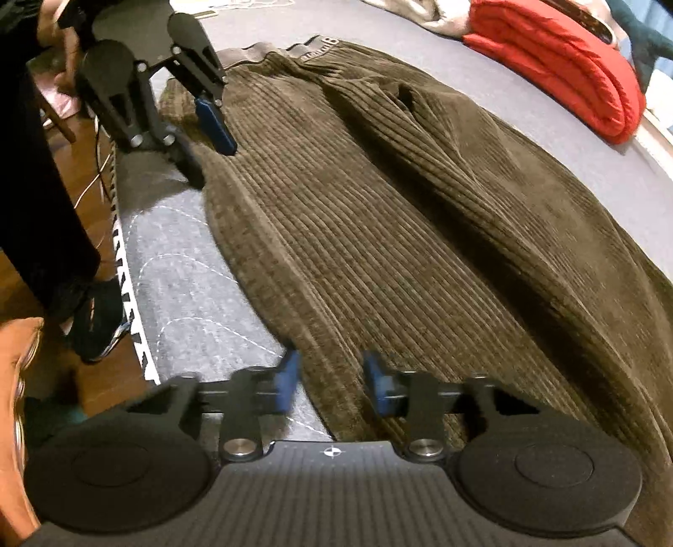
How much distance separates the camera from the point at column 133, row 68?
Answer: 16.8 centimetres
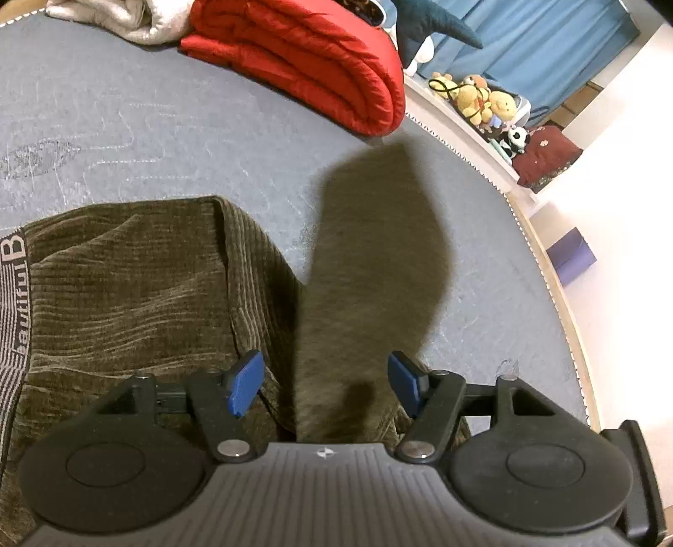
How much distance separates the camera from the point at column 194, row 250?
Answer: 31.1 centimetres
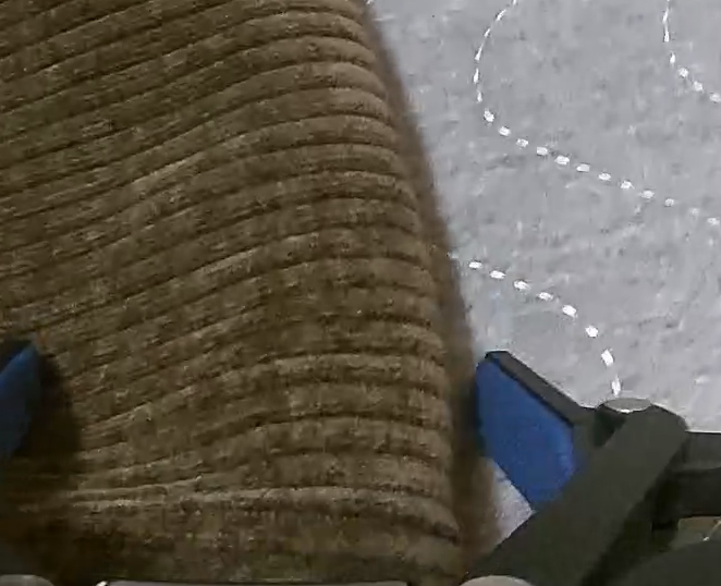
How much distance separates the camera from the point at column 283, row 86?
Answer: 13.1 centimetres
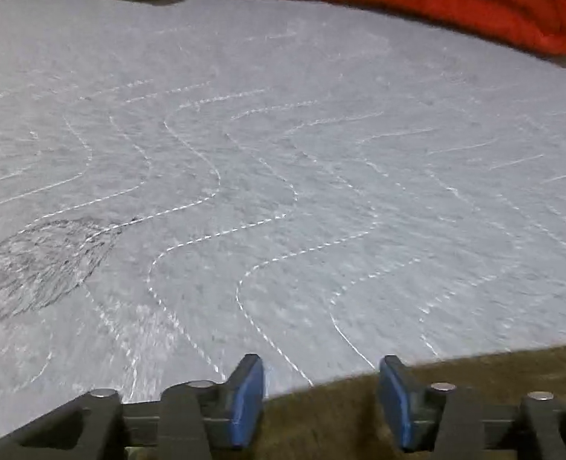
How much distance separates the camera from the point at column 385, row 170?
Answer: 35.3 centimetres
